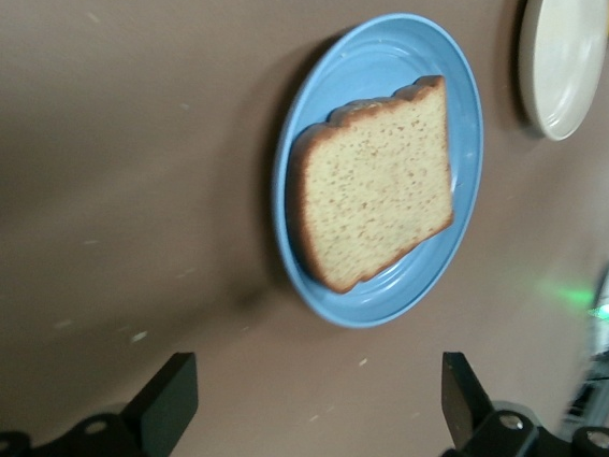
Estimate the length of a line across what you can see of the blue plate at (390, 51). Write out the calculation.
True size: about 19.2 cm
Opposite edges: (350, 326), (405, 14)
Apparent size = sqrt((405 - 350)^2 + (326 - 14)^2) = 317 px
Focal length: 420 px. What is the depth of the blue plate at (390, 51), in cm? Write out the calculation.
Distance from the camera = focal length * true size / apparent size = 420 * 19.2 / 317 = 25.4 cm
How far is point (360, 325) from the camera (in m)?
0.27
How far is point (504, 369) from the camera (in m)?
0.55
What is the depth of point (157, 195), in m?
0.19
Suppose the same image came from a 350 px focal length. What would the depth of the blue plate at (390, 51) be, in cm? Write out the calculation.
Distance from the camera = focal length * true size / apparent size = 350 * 19.2 / 317 = 21.2 cm
